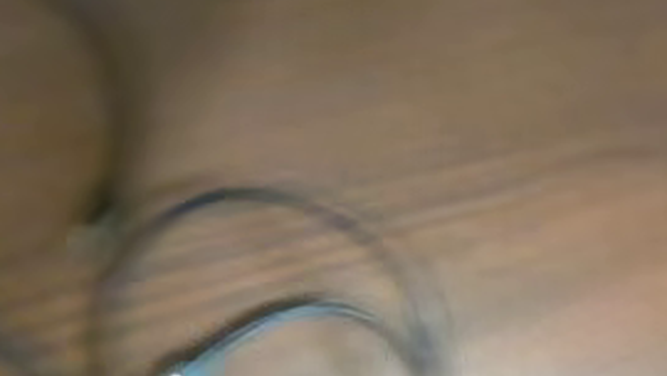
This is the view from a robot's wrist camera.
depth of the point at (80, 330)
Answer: About 32.4 cm from the camera.
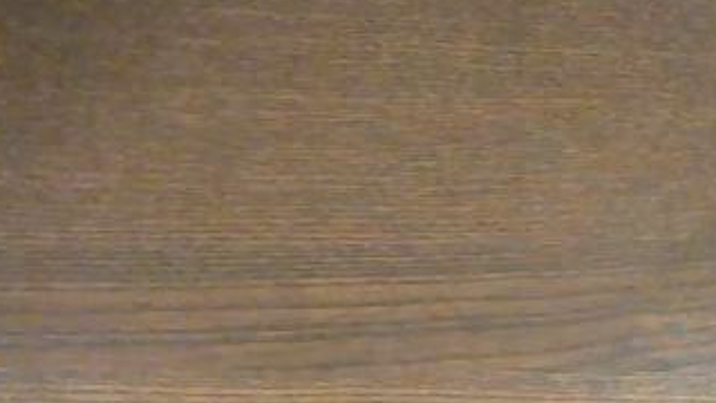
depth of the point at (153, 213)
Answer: About 27.3 cm from the camera.
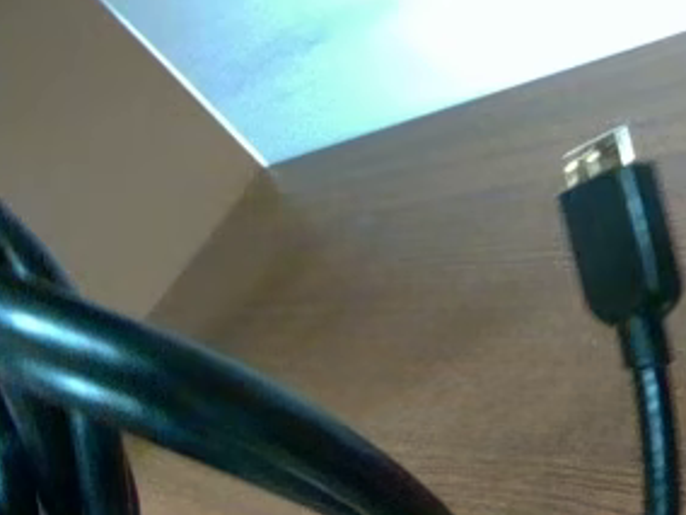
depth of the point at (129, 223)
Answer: About 101.2 cm from the camera.
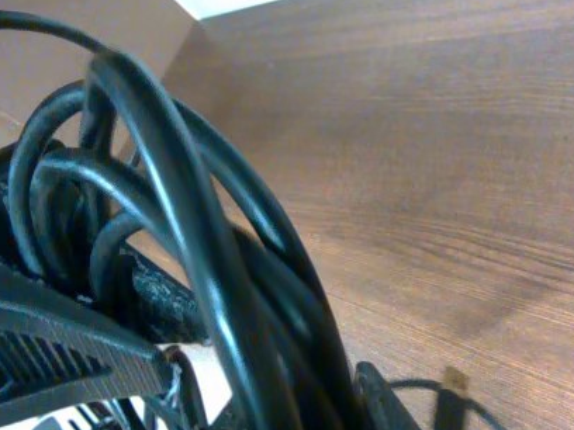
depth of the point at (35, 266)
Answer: About 12.4 cm from the camera.
